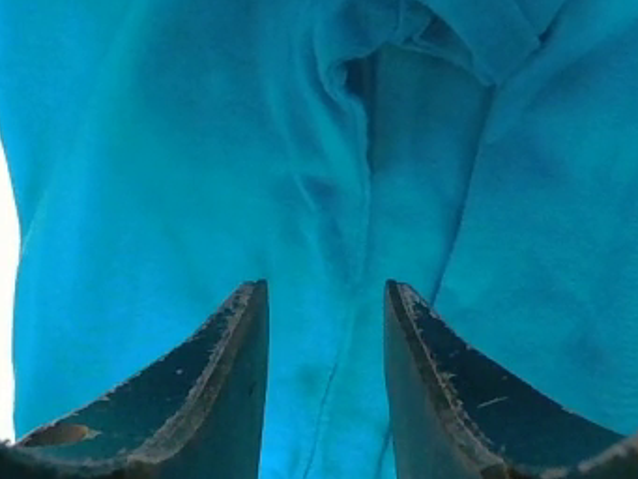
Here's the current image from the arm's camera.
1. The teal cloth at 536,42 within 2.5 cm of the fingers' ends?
Nope
